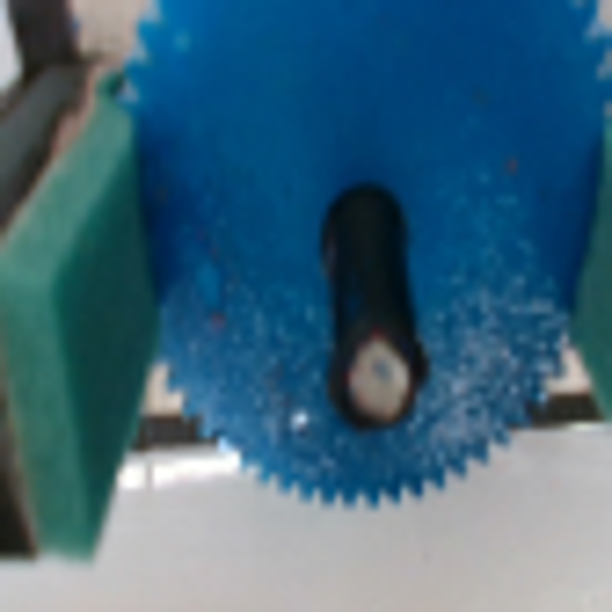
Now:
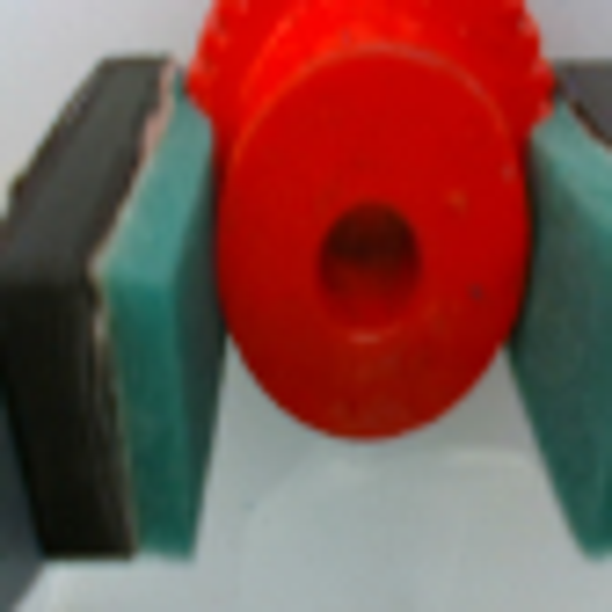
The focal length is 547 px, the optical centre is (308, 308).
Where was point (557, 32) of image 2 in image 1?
out of view
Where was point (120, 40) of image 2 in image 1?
out of view
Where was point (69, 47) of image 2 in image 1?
out of view
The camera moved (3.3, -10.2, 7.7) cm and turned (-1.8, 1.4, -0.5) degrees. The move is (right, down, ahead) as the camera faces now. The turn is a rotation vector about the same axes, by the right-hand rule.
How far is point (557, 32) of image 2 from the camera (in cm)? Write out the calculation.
Match in image 1: out of view, so can't triangulate
Depth by eye ~ 24.5 cm
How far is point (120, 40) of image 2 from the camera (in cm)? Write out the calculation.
Match in image 1: out of view, so can't triangulate
Depth by eye ~ 23.3 cm
